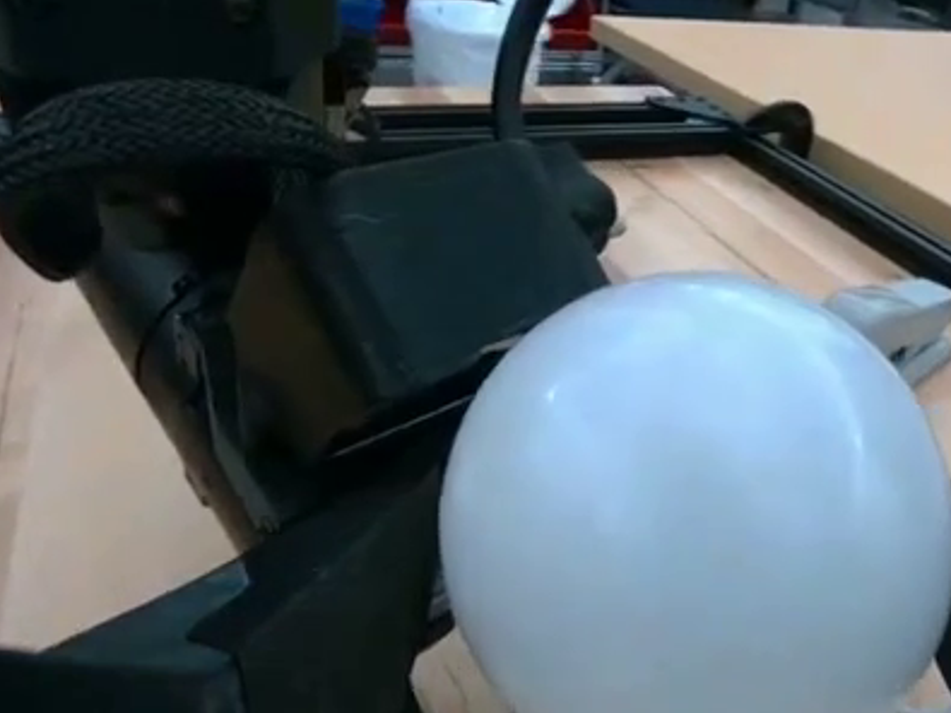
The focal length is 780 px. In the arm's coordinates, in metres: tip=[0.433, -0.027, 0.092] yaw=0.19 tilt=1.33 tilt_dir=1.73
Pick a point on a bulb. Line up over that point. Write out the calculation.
Bulb: at (701, 504)
Going straight down, the gripper lands at: (667, 483)
Offset right in the image ≈ -0.003 m
Offset up in the image ≈ -0.025 m
Image right, in the arm's axes = (cos(yaw), sin(yaw)) = (cos(0.19), sin(0.19)) = (0.982, 0.189)
Image up, in the arm's axes = (-sin(yaw), cos(yaw)) = (-0.189, 0.982)
Move = offset right * image right + offset up * image up = -0.003 * (0.982, 0.189) + (-0.025) * (-0.189, 0.982) = (0.002, -0.025) m
Target = tip + move = (0.433, -0.027) + (0.002, -0.025) = (0.435, -0.052) m
Distance to move = sqrt(0.002^2 + (-0.025)^2) = 0.025 m
Already lined up (within 0.02 m)? 0.025 >= 0.02, so no
